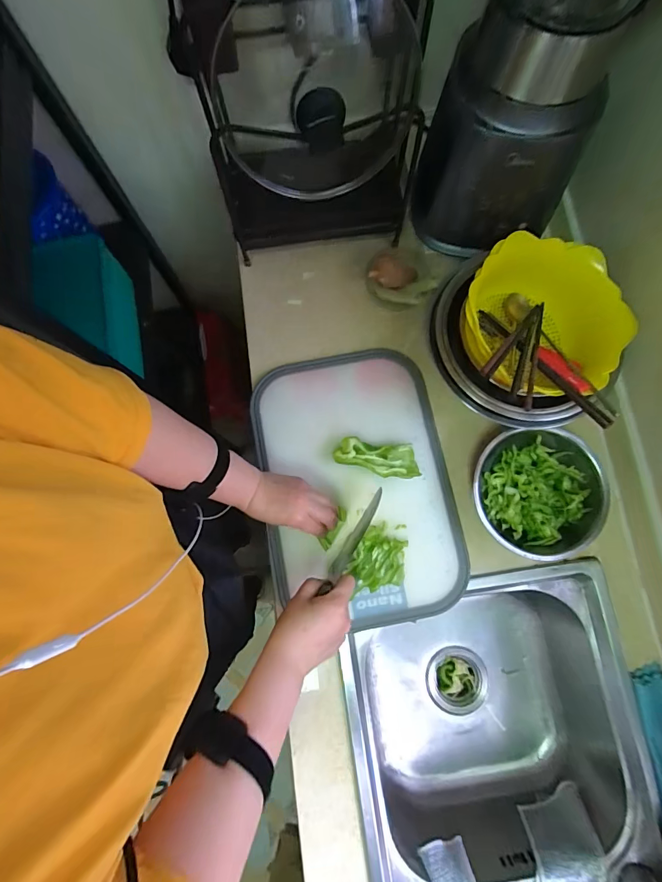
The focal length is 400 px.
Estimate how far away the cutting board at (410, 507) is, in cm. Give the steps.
Edges: (333, 356), (380, 627)
Actual size ~ 40.4 cm
Apparent size = sqrt((380 - 333)**2 + (627 - 356)**2) = 275 px
Distance from the camera = focal length * actual size / apparent size = 400 * 40.4 / 275 = 58.8 cm
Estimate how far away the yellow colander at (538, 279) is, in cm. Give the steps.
Edges: (467, 293), (637, 325)
Actual size ~ 23.7 cm
Apparent size = sqrt((637 - 467)**2 + (325 - 293)**2) = 173 px
Distance from the camera = focal length * actual size / apparent size = 400 * 23.7 / 173 = 54.8 cm
